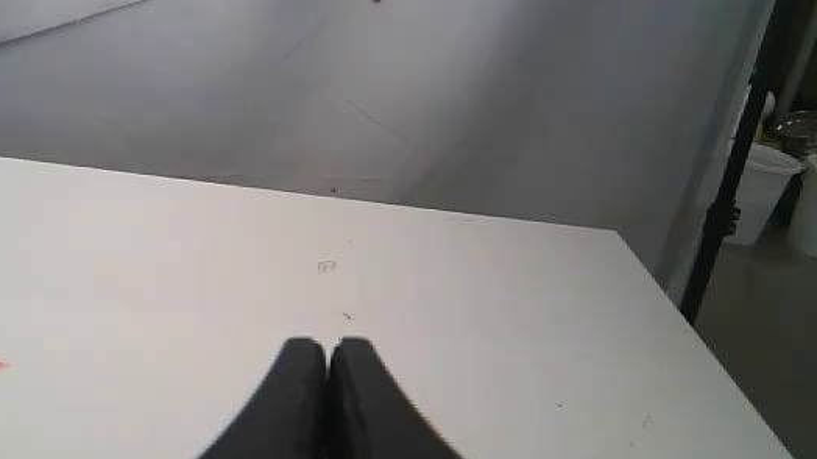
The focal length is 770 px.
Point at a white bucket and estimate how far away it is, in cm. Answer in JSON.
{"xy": [771, 167], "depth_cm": 242.6}
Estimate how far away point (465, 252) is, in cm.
66.2
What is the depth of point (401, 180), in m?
1.026
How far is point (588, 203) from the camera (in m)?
1.045
